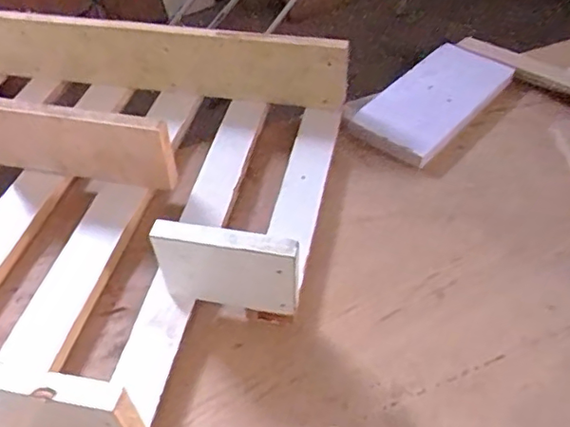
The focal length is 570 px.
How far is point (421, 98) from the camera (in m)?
0.680
